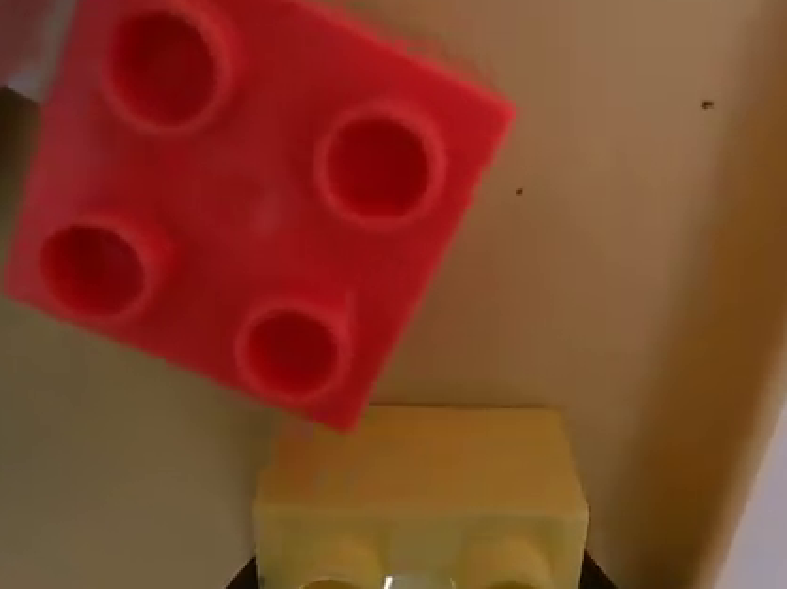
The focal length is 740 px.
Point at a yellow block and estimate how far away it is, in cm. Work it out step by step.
Position in the image: (422, 535)
Endpoints: (263, 578), (577, 583)
Size in the image = √((577 − 263)² + (583 − 578)²) = 314 px
Physical size ≈ 3.1 cm
Distance = focal length × physical size / size in the image = 740 × 3.1 / 314 = 7.3 cm
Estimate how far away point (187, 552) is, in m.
0.096
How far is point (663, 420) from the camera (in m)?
0.086
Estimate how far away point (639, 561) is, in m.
0.095
